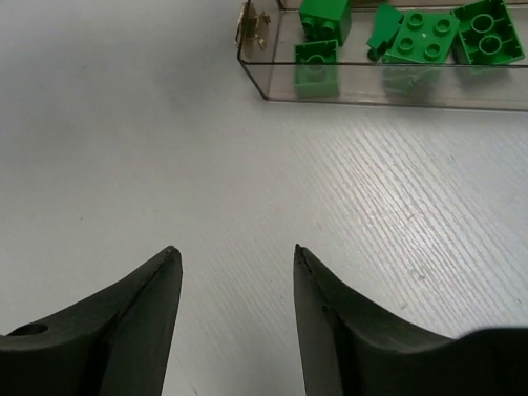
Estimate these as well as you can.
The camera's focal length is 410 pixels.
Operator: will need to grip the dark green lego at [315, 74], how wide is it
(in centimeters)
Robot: 3 centimeters
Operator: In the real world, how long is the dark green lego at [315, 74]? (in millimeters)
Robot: 39 millimeters
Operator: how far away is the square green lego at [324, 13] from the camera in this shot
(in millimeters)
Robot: 287 millimeters
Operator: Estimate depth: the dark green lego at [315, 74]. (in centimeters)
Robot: 27 centimeters
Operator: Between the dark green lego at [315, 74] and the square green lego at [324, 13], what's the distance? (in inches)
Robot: 2 inches
